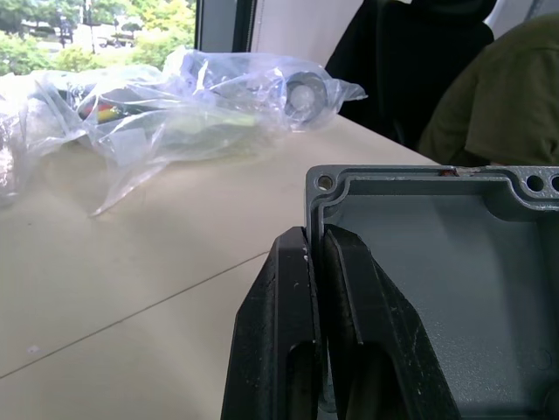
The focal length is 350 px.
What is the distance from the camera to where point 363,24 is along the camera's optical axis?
81.6 centimetres

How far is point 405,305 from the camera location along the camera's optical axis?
0.06m

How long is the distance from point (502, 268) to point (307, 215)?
0.06 metres

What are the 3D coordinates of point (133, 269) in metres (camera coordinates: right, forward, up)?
(-0.104, 0.241, -0.042)

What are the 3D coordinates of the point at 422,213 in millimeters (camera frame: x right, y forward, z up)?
(43, 105, -1)

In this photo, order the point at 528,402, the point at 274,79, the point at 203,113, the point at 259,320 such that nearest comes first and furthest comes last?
the point at 259,320 < the point at 528,402 < the point at 203,113 < the point at 274,79

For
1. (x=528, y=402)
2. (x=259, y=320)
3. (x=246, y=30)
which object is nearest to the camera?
(x=259, y=320)

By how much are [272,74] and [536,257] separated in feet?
1.36

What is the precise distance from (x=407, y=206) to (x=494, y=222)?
0.03 meters

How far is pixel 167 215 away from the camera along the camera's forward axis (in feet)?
0.99

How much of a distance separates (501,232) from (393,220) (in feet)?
0.11

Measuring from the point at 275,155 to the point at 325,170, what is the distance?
325 millimetres

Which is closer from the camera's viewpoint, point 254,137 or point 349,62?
point 254,137

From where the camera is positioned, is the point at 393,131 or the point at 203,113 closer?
the point at 203,113

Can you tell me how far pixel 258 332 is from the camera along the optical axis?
0.06 metres

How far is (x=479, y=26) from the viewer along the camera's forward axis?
77.9 centimetres

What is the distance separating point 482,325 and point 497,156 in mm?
691

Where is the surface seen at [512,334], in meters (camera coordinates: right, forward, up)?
(0.067, 0.098, -0.036)

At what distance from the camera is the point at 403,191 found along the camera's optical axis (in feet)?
0.34

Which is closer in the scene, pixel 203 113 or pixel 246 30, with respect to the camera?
pixel 203 113

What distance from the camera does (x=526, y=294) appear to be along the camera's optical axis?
3.95 inches

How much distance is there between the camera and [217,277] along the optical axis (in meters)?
0.25

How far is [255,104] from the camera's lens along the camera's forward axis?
0.42m
